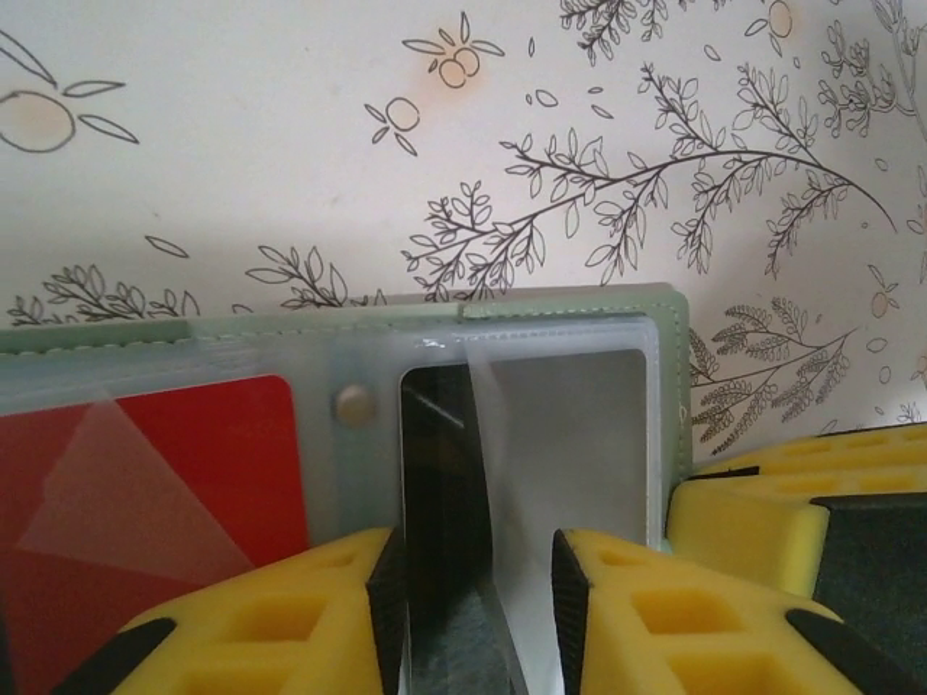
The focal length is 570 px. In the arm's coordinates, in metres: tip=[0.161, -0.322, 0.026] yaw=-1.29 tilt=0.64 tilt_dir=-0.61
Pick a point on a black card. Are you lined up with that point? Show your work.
Black card: pixel (435, 478)
Where the gripper would land if lowered vertically: (457, 539)
Error right in the picture ≈ -0.005 m
Error up in the picture ≈ 0.012 m
Picture right, in the arm's axes = (cos(yaw), sin(yaw)) = (cos(-1.29), sin(-1.29)) = (0.277, -0.961)
Picture up, in the arm's axes = (-sin(yaw), cos(yaw)) = (0.961, 0.277)
Move = error right · picture right + error up · picture up = -0.005 · (0.277, -0.961) + 0.012 · (0.961, 0.277) = (0.010, 0.008) m
Goal = tip + move = (0.161, -0.322) + (0.010, 0.008) = (0.171, -0.314) m
Distance to move = √(0.010² + 0.008²) = 0.013 m
Lined up (within 0.02 m)? 0.013 < 0.02, so yes
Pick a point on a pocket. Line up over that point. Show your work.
Pocket: pixel (572, 435)
Where the gripper would land if lowered vertically: (457, 539)
Error right in the picture ≈ 0.027 m
Error up in the picture ≈ 0.015 m
Picture right, in the arm's axes = (cos(yaw), sin(yaw)) = (cos(-1.29), sin(-1.29)) = (0.277, -0.961)
Picture up, in the arm's axes = (-sin(yaw), cos(yaw)) = (0.961, 0.277)
Move = error right · picture right + error up · picture up = 0.027 · (0.277, -0.961) + 0.015 · (0.961, 0.277) = (0.022, -0.022) m
Goal = tip + move = (0.161, -0.322) + (0.022, -0.022) = (0.183, -0.344) m
Distance to move = √(0.022² + (-0.022)²) = 0.031 m
Lined up to begin with (within 0.02 m)? 0.031 ≥ 0.02, so no
